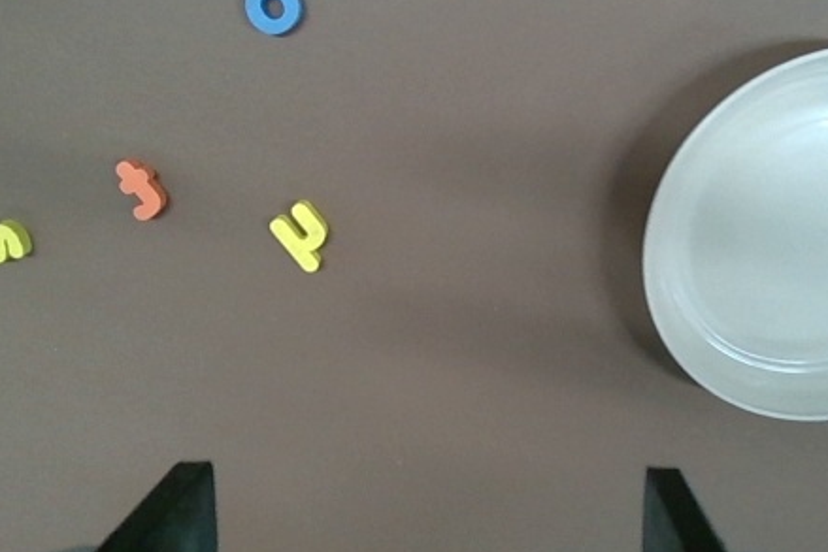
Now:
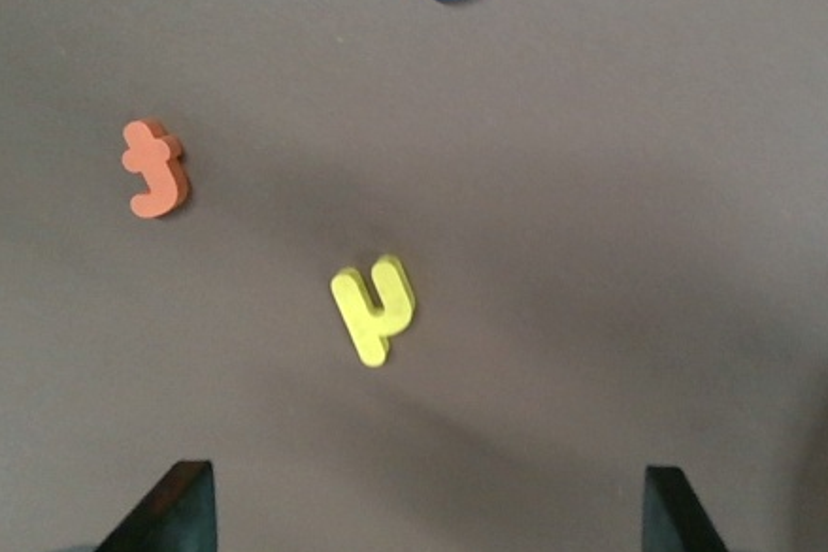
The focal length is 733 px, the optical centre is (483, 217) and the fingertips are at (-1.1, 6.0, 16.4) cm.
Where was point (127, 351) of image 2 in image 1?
[160, 310]
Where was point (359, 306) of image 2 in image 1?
[291, 236]
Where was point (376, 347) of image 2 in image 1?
[310, 258]
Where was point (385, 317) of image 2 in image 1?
[310, 238]
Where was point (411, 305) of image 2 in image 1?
[324, 225]
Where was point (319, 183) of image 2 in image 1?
[243, 168]
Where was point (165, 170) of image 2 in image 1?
[148, 187]
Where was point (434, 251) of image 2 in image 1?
[328, 188]
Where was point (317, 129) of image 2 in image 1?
[231, 134]
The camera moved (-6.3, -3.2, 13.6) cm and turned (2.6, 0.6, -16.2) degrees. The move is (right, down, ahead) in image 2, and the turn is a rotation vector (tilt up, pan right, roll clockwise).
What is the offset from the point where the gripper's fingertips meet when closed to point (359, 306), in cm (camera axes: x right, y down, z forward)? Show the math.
Match in image 1: (291, 236)
Lens distortion: small
With the camera's turn undone = (291, 236) rotated by (-2.6, -0.6, 16.2) degrees = (280, 213)
Parallax in y = 213 − 306 = -93 px
Pixels from centre = 213 − 217 = -4 px
Depth = (focal length × move down − pixels from centre × move ahead) ÷ parallax = (733 × (-3.2) − (-4) × 13.6) ÷ (-93) = (-2345.6 − (-54.4)) ÷ (-93) = -2291.2 ÷ (-93) = 24.6 cm
Right of the camera = (x − centre x) × depth ÷ focal length = (359 − 483) × 24.6 ÷ 733 = -4.2 cm
Down from the camera = (y − centre y) × depth ÷ focal length = (306 − 217) × 24.6 ÷ 733 = 3.0 cm
From the fingertips = (right, down, depth) − fingertips = (-4.2, 3.0, 24.6) − (-1.1, 6.0, 16.4) = (-3.1, -3.0, 8.2) cm
Between the fingers? no
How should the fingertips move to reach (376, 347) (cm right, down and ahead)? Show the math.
Match in image 1: (310, 258)
Lens distortion: small
With the camera's turn undone = (310, 258) rotated by (-2.6, -0.6, 16.2) degrees = (292, 240)
Parallax in y = 240 − 347 = -107 px
Pixels from centre = 240 − 217 = 23 px
Depth = (focal length × move down − pixels from centre × move ahead) ÷ parallax = (733 × (-3.2) − 23 × 13.6) ÷ (-107) = (-2345.6 − 312.8) ÷ (-107) = -2658.4 ÷ (-107) = 24.8 cm
Right of the camera = (x − centre x) × depth ÷ focal length = (376 − 483) × 24.8 ÷ 733 = -3.6 cm
Down from the camera = (y − centre y) × depth ÷ focal length = (347 − 217) × 24.8 ÷ 733 = 4.4 cm
From the fingertips = (right, down, depth) − fingertips = (-3.6, 4.4, 24.8) − (-1.1, 6.0, 16.4) = (-2.5, -1.6, 8.4) cm
Between the fingers? no
